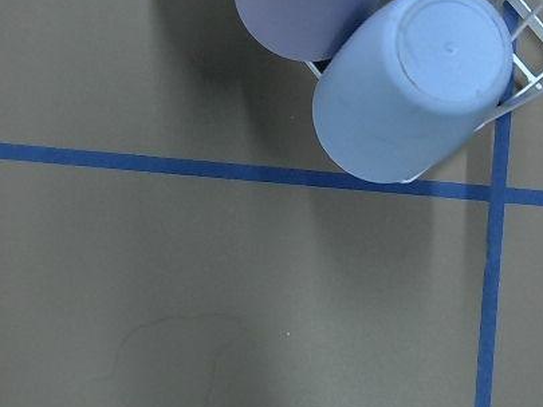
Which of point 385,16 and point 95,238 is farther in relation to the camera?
point 95,238

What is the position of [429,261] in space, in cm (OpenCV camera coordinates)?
(9.9, 3.7, 38.1)

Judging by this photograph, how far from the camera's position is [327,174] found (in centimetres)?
38.6

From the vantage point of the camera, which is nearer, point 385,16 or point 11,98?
point 385,16

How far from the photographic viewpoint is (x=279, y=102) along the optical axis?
38.8 centimetres

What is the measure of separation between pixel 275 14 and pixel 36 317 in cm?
24.0

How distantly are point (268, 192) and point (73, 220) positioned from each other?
0.398 ft

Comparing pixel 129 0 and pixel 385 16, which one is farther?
pixel 129 0

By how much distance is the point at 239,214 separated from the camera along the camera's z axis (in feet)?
1.276

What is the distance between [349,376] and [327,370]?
0.014 metres

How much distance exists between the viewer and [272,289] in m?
0.387

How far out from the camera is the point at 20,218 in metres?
0.397

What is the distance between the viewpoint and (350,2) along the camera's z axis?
10.40 inches

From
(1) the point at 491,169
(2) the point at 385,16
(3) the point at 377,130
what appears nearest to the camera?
(2) the point at 385,16

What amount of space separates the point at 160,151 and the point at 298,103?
91mm

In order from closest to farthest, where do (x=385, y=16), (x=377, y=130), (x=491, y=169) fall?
(x=385, y=16) < (x=377, y=130) < (x=491, y=169)

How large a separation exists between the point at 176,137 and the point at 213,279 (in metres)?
0.091

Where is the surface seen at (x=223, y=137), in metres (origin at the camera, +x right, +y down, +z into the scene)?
(-0.030, -0.042, 0.390)

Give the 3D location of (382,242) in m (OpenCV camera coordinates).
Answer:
(0.069, 0.025, 0.383)

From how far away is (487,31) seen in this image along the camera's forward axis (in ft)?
0.742

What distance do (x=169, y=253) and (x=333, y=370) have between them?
12.4cm

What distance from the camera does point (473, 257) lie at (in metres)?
0.379

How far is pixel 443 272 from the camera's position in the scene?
14.97 inches
